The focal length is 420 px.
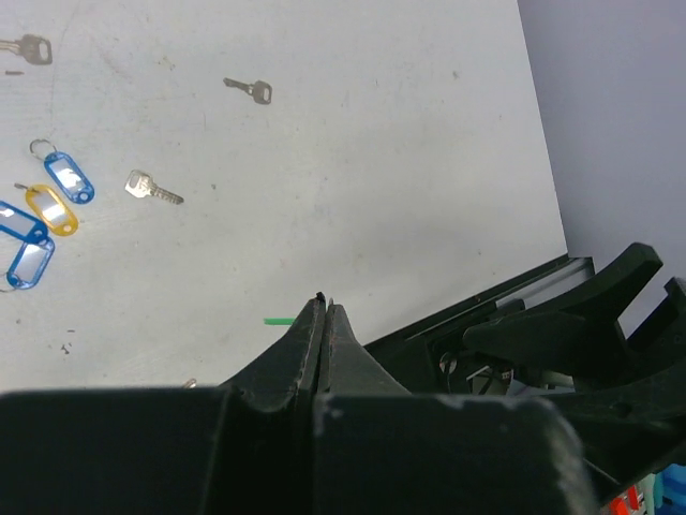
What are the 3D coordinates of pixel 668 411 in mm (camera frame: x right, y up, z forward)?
(138, -63, 176)

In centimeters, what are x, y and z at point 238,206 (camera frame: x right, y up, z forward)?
(-10.8, 5.9, 44.4)

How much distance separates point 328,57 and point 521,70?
366 mm

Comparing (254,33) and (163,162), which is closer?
(163,162)

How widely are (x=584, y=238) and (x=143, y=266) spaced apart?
72.5 centimetres

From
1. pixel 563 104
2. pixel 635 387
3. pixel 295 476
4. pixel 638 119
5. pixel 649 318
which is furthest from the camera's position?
pixel 563 104

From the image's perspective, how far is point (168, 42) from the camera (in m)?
0.413

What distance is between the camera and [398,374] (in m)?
0.543

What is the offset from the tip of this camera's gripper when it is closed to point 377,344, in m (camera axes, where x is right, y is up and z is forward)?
(0.052, -0.087, 0.384)

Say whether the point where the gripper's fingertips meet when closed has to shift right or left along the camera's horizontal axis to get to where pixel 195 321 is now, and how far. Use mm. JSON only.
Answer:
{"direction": "left", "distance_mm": 140}

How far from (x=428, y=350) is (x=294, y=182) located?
283 millimetres

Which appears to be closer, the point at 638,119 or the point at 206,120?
the point at 206,120

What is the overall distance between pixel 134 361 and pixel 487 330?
0.314m

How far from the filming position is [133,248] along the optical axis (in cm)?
39.3

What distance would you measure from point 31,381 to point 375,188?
1.325 ft

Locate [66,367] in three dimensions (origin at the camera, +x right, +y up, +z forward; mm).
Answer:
(-239, -92, 364)

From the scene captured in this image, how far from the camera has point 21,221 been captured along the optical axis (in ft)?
1.148

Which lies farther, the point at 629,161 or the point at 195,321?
the point at 629,161

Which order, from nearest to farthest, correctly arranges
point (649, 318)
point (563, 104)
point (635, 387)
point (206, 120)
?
point (635, 387) < point (649, 318) < point (206, 120) < point (563, 104)

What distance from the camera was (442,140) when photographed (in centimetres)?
59.1

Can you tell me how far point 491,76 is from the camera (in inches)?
25.45

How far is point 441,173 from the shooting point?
588 millimetres

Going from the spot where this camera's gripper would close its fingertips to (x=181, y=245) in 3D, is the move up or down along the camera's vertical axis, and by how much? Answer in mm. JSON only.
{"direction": "up", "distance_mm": 34}

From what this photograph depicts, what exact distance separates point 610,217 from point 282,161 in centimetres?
57.6

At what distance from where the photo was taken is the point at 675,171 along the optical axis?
2.012 feet

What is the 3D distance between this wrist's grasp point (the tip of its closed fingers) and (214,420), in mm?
114

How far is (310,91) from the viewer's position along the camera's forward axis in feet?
1.608
